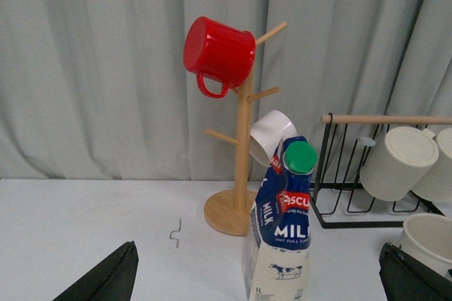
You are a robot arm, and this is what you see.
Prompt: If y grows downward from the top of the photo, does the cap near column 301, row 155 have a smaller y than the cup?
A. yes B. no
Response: B

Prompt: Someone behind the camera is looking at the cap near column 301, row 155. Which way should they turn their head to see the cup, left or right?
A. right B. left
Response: B

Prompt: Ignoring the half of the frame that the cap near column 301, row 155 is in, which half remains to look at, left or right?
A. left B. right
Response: A

